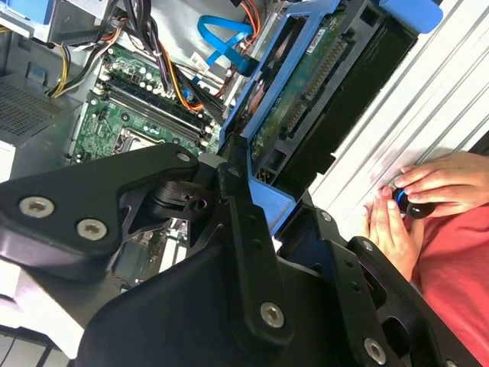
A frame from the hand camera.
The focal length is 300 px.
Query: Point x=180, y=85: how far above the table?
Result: 5.6 centimeters
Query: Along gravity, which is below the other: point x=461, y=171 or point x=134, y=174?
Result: point x=461, y=171
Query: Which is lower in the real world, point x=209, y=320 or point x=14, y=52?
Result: point x=14, y=52
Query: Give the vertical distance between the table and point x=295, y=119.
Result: 30.8 centimeters
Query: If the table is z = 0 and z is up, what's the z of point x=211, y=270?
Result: 36.8 centimeters
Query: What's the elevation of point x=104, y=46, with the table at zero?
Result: 2.2 centimeters
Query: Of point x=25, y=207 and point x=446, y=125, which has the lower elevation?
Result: point x=446, y=125
